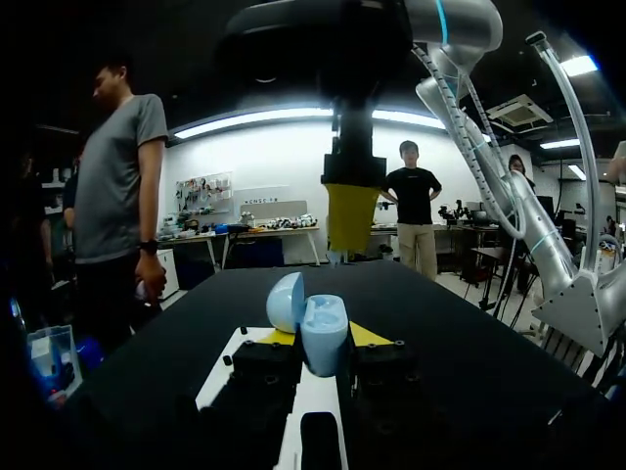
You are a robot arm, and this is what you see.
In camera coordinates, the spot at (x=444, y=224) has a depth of 270 cm.
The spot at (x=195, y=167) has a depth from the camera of 283 cm.
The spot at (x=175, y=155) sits 278 cm from the camera.
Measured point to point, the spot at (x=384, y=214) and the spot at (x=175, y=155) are 383 cm apart.
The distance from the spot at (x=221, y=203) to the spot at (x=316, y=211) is 153 cm.
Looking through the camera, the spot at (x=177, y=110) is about 216 cm away.
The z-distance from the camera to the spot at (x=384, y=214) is 282 cm.
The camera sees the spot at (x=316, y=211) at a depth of 301 cm.
